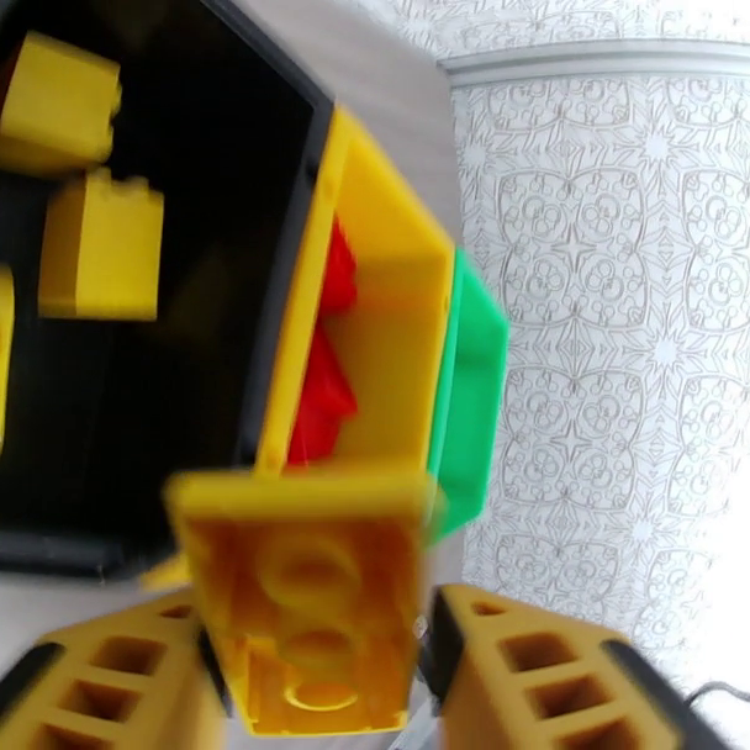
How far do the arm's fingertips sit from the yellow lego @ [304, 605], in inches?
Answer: around 1.3 in
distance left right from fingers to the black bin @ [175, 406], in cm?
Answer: left by 4.4 cm
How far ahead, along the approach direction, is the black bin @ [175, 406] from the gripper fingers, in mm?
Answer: around 72 mm
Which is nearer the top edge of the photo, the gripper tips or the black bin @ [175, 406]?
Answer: the black bin @ [175, 406]
